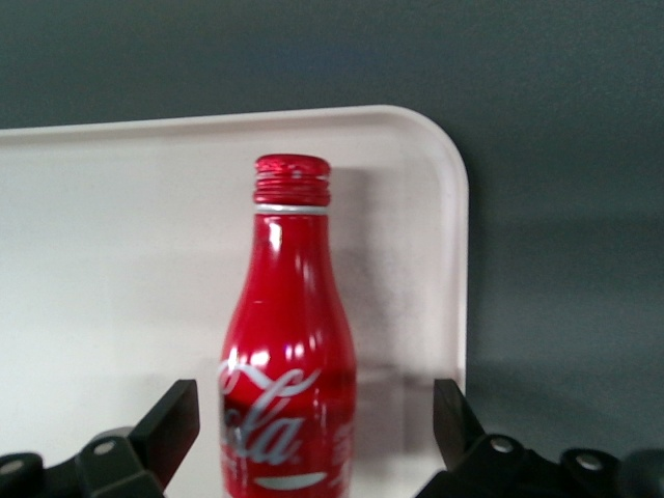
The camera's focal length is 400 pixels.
viewer distance to the tray @ <104, 208> (cm): 20.1
viewer distance to the bottle @ <289, 343> (cm): 14.3
the spot at pixel <307, 83> distance to camera (cm): 18.1
the spot at pixel <95, 228> depth from viewpoint (cm): 20.3
estimated depth of the spot at pixel <72, 410> (cm): 21.0
the spot at pixel <503, 347> depth (cm): 17.0
the spot at pixel <95, 228>–the tray @ <104, 208> distance (cm): 1.2
